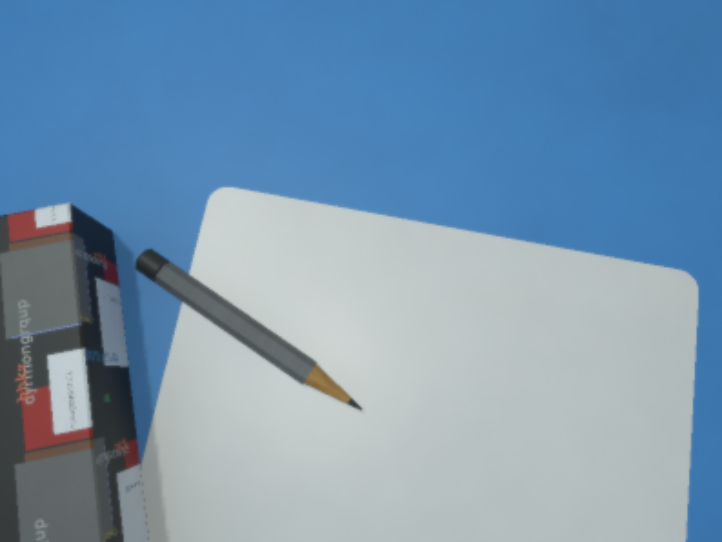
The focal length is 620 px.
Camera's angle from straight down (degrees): 10°
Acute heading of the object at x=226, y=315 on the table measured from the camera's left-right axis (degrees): 33°
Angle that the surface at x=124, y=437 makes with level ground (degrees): 90°
